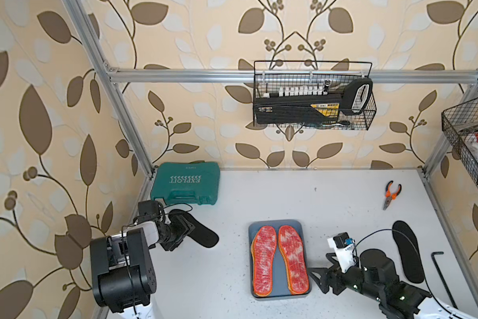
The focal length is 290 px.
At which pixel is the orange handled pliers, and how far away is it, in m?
(389, 195), 1.131 m
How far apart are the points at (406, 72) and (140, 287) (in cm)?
95.9
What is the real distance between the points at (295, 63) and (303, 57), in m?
0.03
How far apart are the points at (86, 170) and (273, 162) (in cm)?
67.3
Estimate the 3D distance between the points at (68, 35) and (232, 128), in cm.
54.1
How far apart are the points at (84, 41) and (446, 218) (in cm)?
135.9
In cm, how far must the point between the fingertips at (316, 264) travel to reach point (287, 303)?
16.9
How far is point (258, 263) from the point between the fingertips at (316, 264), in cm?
20.5
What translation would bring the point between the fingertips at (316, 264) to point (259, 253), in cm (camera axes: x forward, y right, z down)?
13.8, -16.3, -0.5
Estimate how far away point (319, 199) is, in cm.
112.1
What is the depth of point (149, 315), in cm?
56.4
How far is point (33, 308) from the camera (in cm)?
67.6
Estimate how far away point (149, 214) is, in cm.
81.6
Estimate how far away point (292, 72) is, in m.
0.92
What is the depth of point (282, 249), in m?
0.97
